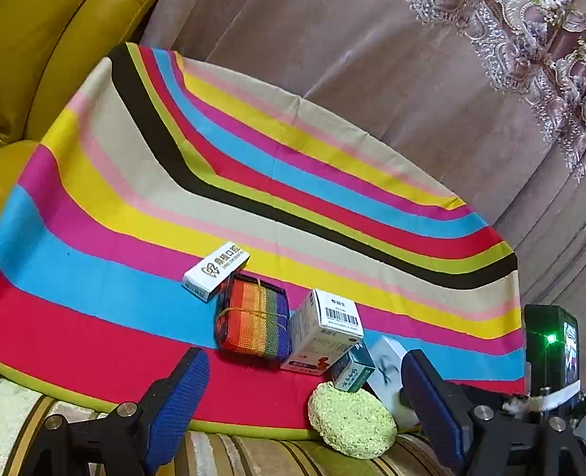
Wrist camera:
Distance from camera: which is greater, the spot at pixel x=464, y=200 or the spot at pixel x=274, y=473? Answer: the spot at pixel x=464, y=200
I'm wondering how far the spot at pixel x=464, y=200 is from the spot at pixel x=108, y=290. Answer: 84.8 cm
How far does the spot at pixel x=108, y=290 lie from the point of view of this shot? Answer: 20.3 cm
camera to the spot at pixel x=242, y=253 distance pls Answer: 30.1 cm
